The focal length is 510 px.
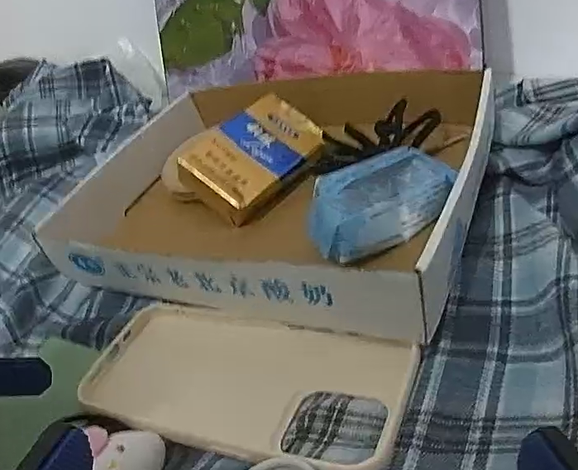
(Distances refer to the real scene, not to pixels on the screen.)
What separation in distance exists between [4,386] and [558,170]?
0.295 metres

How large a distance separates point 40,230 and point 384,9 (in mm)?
276

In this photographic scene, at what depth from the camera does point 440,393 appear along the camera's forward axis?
18.1 centimetres

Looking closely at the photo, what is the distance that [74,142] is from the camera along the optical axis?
466 millimetres

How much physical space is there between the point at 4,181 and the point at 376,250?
1.349ft

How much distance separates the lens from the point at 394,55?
34.5cm

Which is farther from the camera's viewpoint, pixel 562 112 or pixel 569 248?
pixel 562 112

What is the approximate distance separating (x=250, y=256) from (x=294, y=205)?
4.5cm

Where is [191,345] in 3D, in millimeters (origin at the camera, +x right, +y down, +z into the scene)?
(-47, 52, 235)

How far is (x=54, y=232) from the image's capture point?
0.986 ft

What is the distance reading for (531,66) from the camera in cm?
40.3

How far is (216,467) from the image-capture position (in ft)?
0.570

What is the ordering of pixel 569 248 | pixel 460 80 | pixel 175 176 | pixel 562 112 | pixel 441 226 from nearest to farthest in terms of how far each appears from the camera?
pixel 441 226 → pixel 569 248 → pixel 562 112 → pixel 460 80 → pixel 175 176

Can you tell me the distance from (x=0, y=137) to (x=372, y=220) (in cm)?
40.1

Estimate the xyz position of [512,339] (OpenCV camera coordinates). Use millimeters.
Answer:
(92, 42, 192)

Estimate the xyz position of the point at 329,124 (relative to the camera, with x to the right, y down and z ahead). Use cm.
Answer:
(2.9, -8.0, 35.9)

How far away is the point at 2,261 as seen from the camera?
0.362m

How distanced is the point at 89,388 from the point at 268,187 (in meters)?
0.148

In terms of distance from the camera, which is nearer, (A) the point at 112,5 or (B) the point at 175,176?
(B) the point at 175,176

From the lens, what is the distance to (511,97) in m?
0.331

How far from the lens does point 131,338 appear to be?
0.810 feet

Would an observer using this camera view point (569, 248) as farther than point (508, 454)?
Yes

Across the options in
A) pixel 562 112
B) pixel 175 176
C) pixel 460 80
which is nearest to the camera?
pixel 562 112
